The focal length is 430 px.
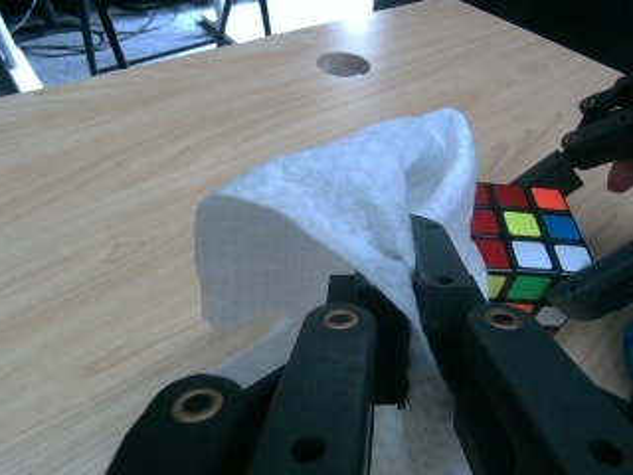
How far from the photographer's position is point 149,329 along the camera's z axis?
0.682 ft

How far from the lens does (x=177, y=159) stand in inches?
11.56

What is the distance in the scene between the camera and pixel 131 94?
0.346m

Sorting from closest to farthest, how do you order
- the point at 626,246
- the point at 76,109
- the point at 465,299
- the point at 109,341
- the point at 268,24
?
the point at 465,299, the point at 626,246, the point at 109,341, the point at 76,109, the point at 268,24

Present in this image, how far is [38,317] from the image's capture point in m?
0.211

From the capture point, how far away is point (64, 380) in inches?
7.51

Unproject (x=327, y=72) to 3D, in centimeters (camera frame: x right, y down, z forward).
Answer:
(1.1, -15.6, 40.5)

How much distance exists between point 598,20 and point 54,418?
1.379m

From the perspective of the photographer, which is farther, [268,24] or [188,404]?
[268,24]

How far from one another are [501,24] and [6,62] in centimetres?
163.8

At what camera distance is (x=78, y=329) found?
0.207 metres

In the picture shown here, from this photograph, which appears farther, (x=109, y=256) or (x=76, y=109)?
(x=76, y=109)

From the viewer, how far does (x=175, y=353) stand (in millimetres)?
200

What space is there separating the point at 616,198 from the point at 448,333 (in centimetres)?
28.4

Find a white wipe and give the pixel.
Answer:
(333, 216)

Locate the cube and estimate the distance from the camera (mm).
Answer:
(527, 246), 172 mm

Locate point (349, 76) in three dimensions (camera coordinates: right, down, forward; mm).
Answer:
(31, -150, 398)

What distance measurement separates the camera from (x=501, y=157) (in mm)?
309

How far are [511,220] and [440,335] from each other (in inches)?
5.04
